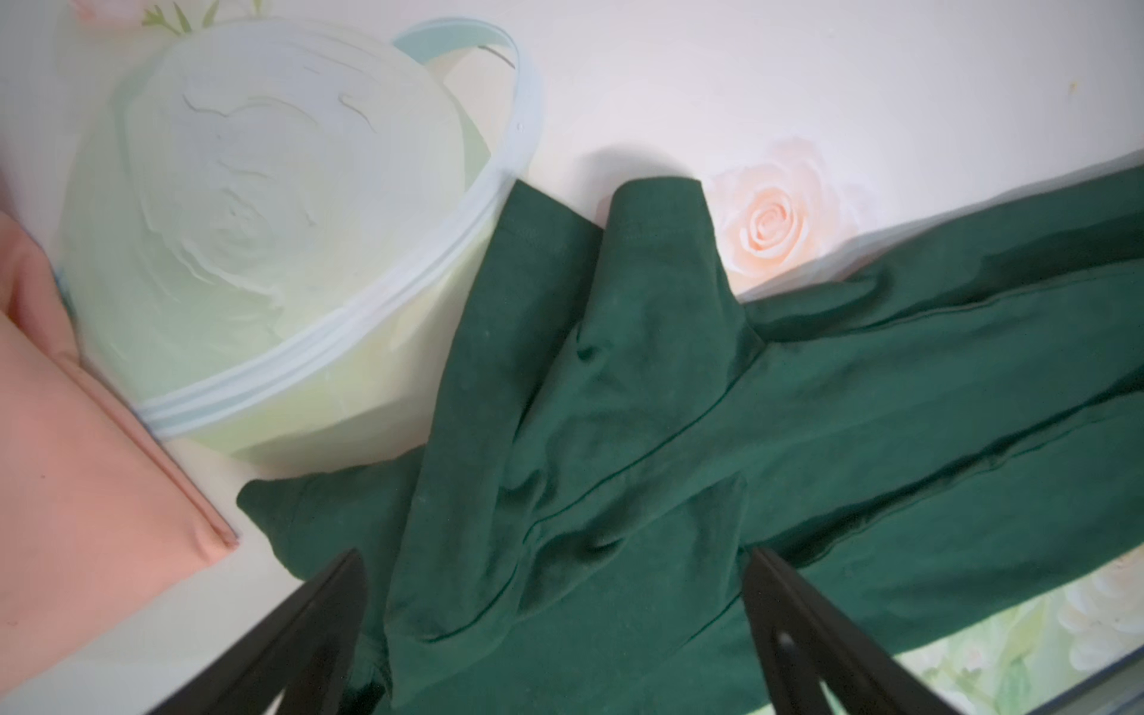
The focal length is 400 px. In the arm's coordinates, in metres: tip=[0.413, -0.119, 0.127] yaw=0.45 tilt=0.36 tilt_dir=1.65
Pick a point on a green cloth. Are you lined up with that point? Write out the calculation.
Green cloth: at (895, 423)
Going straight down, the gripper lands at: (530, 420)
Offset right in the picture ≈ 0.223 m
Offset up in the picture ≈ -0.014 m
Picture right, in the arm's axes = (cos(yaw), sin(yaw)) = (cos(0.45), sin(0.45)) = (0.900, 0.435)
Picture up, in the arm's axes = (-sin(yaw), cos(yaw)) = (-0.435, 0.900)
Move = offset right · picture right + offset up · picture up = 0.223 · (0.900, 0.435) + (-0.014) · (-0.435, 0.900) = (0.207, 0.084) m
Target = tip + move = (0.413, -0.119) + (0.207, 0.084) = (0.620, -0.035) m
Length of the move = √(0.207² + 0.084²) = 0.223 m
Lined up (within 0.02 m)? 0.223 ≥ 0.02, so no
